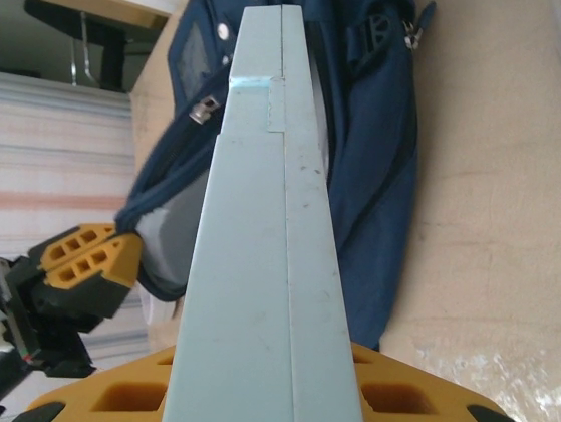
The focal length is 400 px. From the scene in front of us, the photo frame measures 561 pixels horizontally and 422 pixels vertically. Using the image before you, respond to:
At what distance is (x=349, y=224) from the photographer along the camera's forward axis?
256 mm

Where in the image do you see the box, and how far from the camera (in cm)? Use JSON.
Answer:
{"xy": [275, 277], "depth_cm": 6.6}

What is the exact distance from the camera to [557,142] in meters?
0.215

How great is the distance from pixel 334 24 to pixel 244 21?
132 mm

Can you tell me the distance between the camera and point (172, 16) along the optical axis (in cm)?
70.2

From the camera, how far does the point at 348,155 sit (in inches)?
10.08

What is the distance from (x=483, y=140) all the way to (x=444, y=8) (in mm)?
96

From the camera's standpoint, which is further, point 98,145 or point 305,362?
point 98,145

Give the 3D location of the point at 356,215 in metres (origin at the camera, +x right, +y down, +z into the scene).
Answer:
(0.049, 0.003, 0.256)

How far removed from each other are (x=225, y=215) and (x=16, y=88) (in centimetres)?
94.4

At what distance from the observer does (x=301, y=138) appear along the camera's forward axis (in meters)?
0.096

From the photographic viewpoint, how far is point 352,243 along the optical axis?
0.873ft

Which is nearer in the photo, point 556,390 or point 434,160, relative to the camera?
point 556,390

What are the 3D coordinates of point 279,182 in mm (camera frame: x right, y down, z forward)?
(0, -6, 84)

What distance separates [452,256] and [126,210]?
0.224m

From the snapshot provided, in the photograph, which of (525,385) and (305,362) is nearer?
(305,362)

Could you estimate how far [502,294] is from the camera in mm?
236

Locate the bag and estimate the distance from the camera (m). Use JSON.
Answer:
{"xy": [375, 177], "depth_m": 0.255}

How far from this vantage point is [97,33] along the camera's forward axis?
8.460ft
